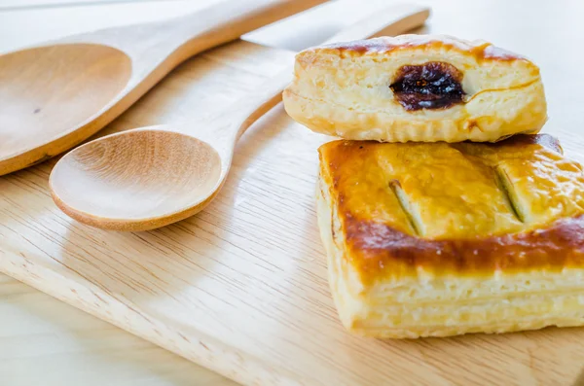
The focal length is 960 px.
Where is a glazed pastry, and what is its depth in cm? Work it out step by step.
Position in the image: (416, 89)
Edges: (287, 87), (544, 95)
Apparent size = √((544 − 287)² + (95 − 87)²) = 257 px
Physical size ≈ 7.0 cm
Depth = focal length × physical size ÷ apparent size = 960 × 7.0 ÷ 257 = 26.1 cm
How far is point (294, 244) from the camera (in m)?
0.270
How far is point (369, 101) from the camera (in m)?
0.264
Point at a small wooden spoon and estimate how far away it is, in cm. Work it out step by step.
Position in the image: (178, 155)
Edges: (70, 216), (426, 12)
Apparent size = √((426 − 70)² + (216 − 12)²) = 410 px
Physical size ≈ 12.5 cm
Depth = focal length × physical size ÷ apparent size = 960 × 12.5 ÷ 410 = 29.3 cm
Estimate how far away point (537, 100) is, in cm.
25.7
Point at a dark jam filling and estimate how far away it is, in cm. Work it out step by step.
Position in the image: (428, 86)
Edges: (390, 87), (460, 85)
Apparent size = √((460 − 390)² + (87 − 85)²) = 70 px
Physical size ≈ 1.9 cm
Depth = focal length × physical size ÷ apparent size = 960 × 1.9 ÷ 70 = 26.1 cm
